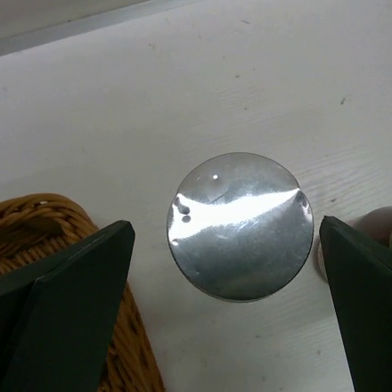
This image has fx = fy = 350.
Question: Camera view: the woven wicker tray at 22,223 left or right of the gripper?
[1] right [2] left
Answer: [2]

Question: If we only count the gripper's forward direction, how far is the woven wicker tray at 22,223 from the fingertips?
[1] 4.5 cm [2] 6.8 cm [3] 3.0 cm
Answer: [1]

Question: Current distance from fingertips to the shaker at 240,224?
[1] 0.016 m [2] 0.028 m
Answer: [1]

